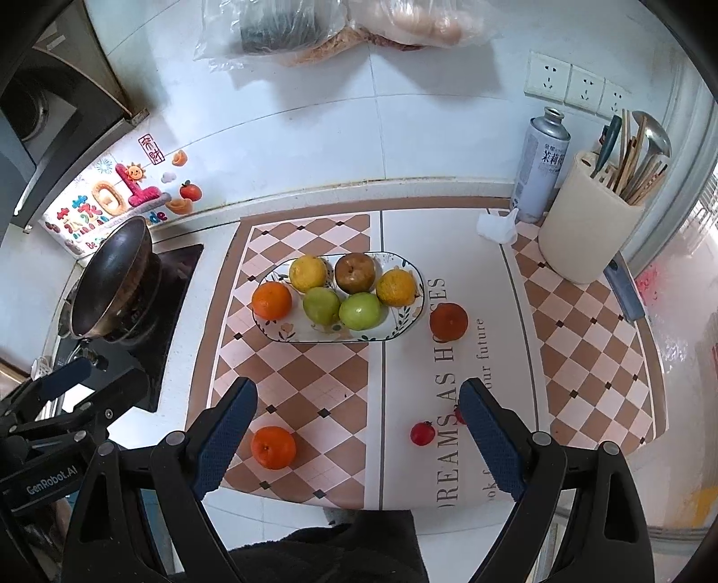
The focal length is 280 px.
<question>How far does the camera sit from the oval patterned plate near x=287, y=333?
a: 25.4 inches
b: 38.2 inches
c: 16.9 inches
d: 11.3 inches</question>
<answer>c</answer>
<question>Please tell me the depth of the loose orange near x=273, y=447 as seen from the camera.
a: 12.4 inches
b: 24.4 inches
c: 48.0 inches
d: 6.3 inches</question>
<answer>a</answer>
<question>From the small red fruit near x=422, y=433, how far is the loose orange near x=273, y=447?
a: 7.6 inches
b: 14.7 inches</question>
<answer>a</answer>
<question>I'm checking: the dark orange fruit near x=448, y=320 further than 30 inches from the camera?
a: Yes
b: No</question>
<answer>b</answer>
